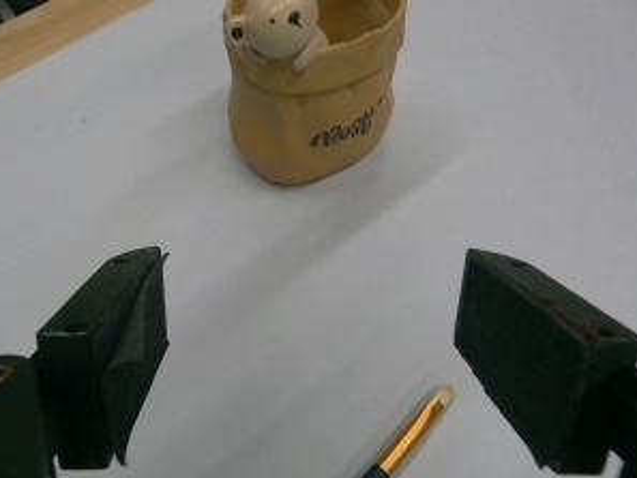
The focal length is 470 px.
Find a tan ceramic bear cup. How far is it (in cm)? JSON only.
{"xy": [312, 48], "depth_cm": 17.6}
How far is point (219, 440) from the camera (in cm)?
18.5
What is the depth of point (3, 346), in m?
0.213
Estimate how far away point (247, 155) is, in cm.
23.8
